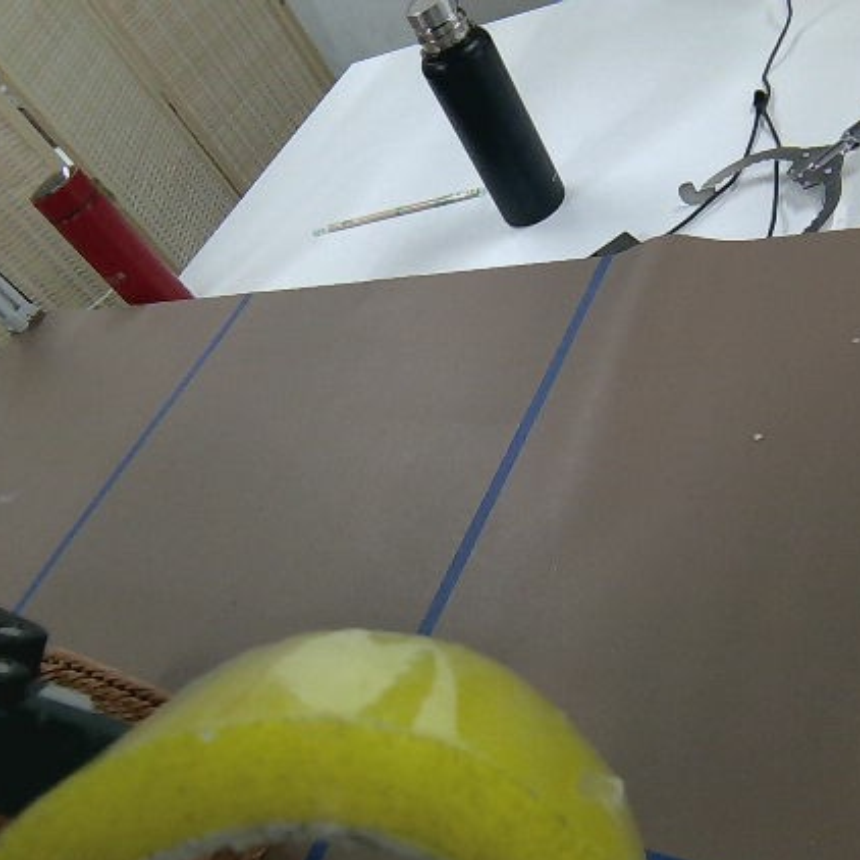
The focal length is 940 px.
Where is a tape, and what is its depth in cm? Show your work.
Position in the image: (410, 742)
Edge pixels: (35, 802), (626, 805)
Apparent size = sqrt((626 - 35)**2 + (805 - 802)**2) = 591 px
True size ~ 8.3 cm
Depth = focal length * true size / apparent size = 940 * 8.3 / 591 = 13.2 cm
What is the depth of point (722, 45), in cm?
102.2
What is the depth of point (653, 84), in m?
1.035
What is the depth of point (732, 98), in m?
0.945
